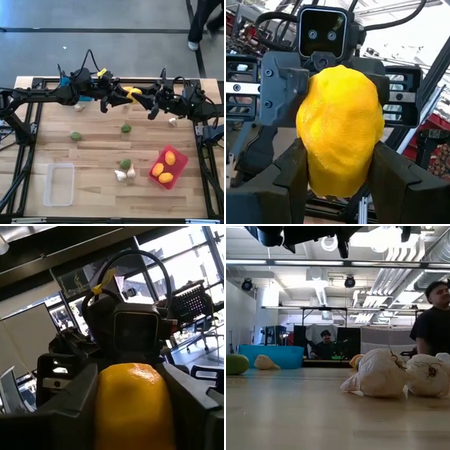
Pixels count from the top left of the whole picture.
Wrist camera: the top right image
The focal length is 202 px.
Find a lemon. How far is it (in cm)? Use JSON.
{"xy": [339, 130], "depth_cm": 8.6}
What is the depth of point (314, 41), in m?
0.193
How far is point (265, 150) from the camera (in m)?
0.513
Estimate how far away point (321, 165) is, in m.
0.089
